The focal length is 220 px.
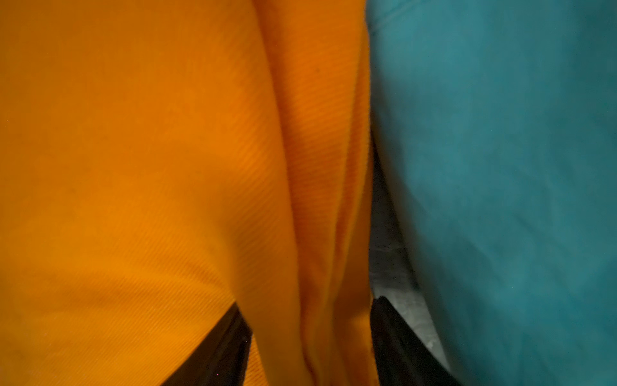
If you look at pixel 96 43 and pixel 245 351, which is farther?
pixel 245 351

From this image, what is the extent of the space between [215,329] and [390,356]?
0.063 m

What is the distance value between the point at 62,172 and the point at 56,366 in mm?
94

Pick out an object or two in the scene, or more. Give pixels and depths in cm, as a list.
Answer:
- teal pants (500, 166): 6.0 cm

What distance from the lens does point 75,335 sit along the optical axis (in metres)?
0.101

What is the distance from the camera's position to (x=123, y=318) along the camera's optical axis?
3.89 inches

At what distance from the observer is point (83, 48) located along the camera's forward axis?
6.7 cm

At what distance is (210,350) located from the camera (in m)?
0.068

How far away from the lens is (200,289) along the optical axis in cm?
9.5

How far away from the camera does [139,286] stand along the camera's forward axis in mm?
94

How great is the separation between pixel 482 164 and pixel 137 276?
133 millimetres

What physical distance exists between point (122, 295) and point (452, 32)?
0.150 metres

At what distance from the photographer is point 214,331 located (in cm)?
7.5

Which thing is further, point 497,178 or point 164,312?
point 164,312

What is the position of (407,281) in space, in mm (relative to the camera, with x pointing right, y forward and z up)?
(48, 103, -40)

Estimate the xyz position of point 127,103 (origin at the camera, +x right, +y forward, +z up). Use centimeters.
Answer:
(-5.7, 6.9, 2.6)

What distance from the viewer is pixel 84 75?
6.9 centimetres
